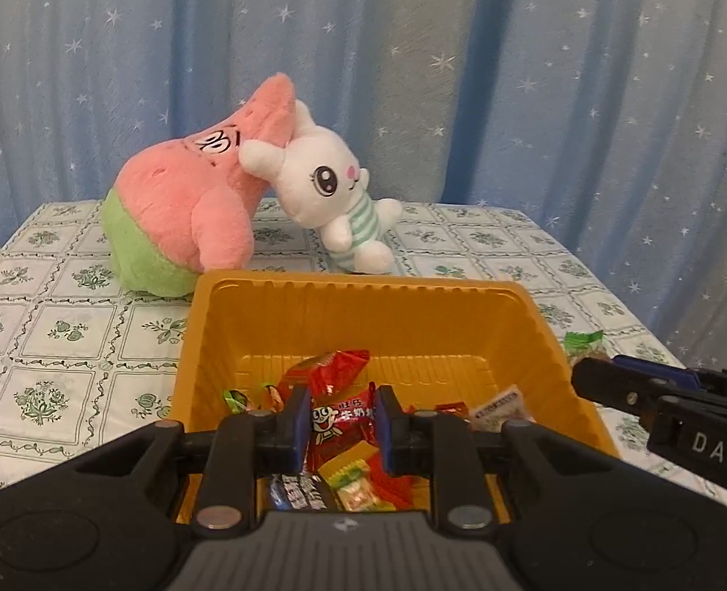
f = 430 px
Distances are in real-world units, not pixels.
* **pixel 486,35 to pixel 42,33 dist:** 796mm
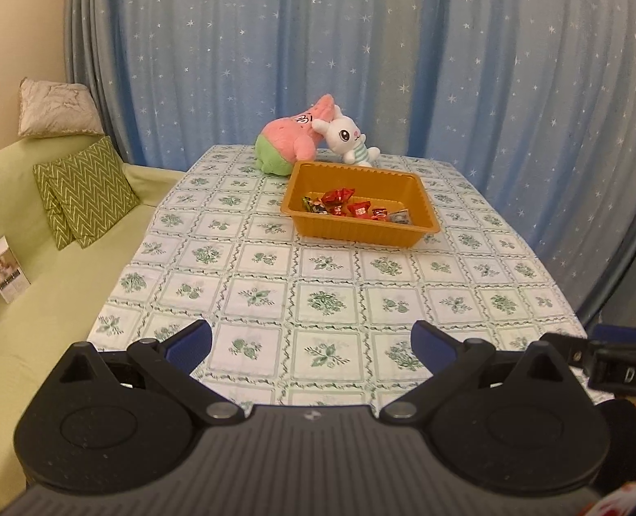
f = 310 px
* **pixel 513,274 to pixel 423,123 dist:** 646mm
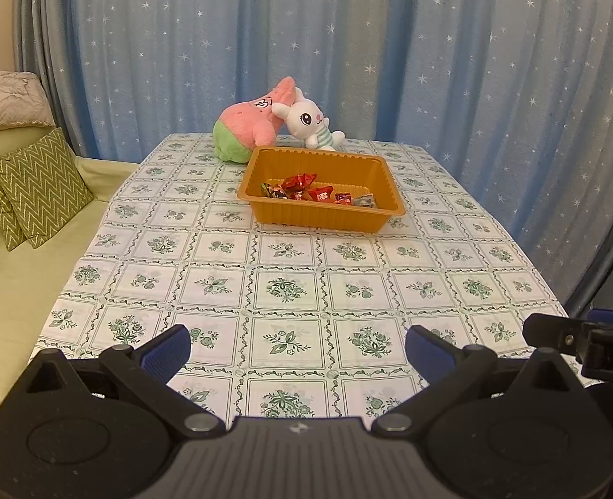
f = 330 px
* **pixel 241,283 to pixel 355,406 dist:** 222mm
